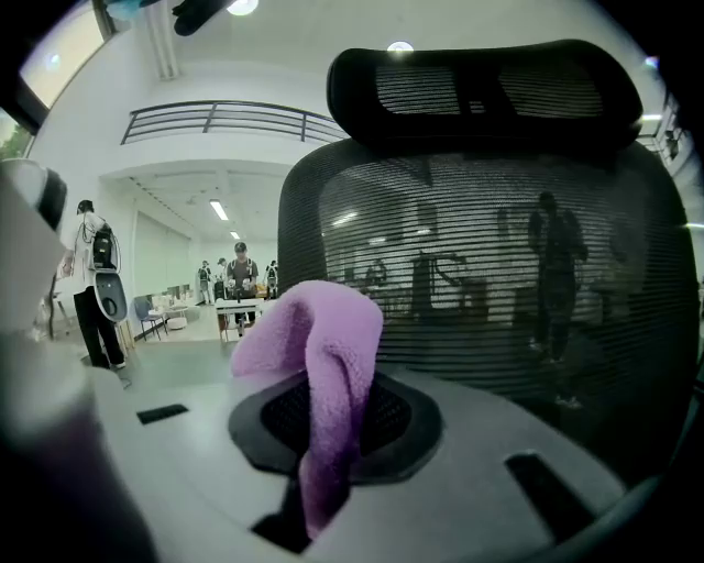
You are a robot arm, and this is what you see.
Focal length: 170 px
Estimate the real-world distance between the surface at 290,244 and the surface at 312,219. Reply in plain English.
Going straight from the surface at 290,244 to the surface at 312,219 covers 3.4 centimetres.
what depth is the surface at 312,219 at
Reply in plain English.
As far as I can tell, the surface at 312,219 is 15.3 centimetres from the camera.
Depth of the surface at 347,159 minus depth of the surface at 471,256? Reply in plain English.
Along the viewing axis, the surface at 347,159 lies beyond the surface at 471,256 by 4.1 centimetres.
